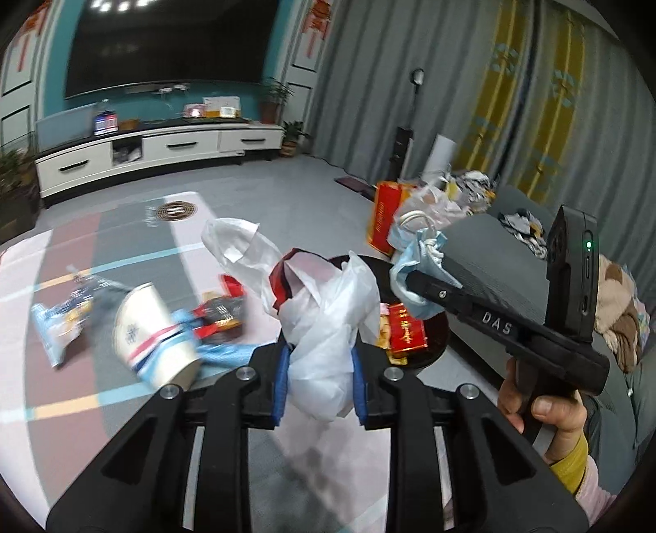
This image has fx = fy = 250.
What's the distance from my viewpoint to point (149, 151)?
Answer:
Point (149, 151) appears at a camera distance of 1.32 metres.
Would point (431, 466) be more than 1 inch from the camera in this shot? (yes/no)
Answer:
yes
